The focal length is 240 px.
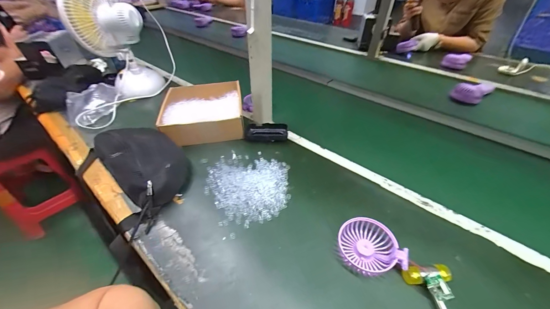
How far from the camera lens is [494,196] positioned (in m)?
0.522

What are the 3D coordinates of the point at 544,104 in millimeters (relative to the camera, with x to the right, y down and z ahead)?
(936, -175, 820)

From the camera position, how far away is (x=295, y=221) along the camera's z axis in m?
0.440

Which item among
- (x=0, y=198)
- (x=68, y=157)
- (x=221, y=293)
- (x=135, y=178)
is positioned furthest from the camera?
(x=0, y=198)

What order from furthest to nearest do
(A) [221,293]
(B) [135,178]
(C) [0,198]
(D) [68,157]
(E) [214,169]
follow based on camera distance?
(C) [0,198] > (D) [68,157] > (E) [214,169] > (B) [135,178] > (A) [221,293]

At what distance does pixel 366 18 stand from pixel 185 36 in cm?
98.2

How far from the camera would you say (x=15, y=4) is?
1.695 meters

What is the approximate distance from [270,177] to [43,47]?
101.7 centimetres

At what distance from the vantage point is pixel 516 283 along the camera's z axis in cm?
35.6

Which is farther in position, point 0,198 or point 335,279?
point 0,198

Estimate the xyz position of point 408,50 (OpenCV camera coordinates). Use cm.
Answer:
(66.5, -51.8, 117.9)

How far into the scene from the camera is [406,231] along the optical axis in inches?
16.74

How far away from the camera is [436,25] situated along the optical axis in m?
1.222

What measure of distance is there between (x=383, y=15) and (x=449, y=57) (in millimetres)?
338

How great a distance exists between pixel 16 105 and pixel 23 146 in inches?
6.55

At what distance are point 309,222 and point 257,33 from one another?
423 mm

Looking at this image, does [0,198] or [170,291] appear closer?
[170,291]

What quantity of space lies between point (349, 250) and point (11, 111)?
1.310m

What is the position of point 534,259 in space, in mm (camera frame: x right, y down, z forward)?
(425, 172, 386)

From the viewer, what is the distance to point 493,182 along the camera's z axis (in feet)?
1.779

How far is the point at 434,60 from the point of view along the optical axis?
121.2 centimetres

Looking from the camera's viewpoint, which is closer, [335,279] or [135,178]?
[335,279]

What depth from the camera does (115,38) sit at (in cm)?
75.2
